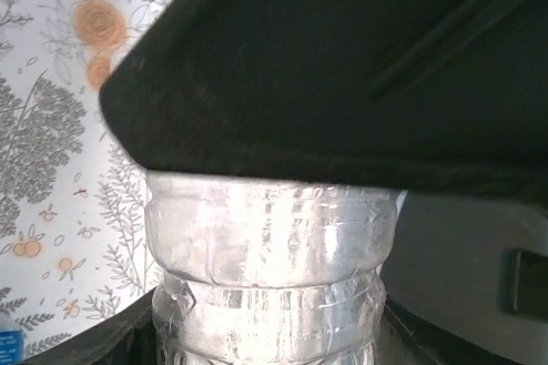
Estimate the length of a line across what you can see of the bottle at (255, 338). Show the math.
Actual size: about 5.1 cm
Edges: (158, 335), (375, 343)
Apparent size = sqrt((375 - 158)^2 + (343 - 335)^2) = 217 px
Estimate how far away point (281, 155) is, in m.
0.051
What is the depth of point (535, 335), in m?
0.530
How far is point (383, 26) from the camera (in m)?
0.046
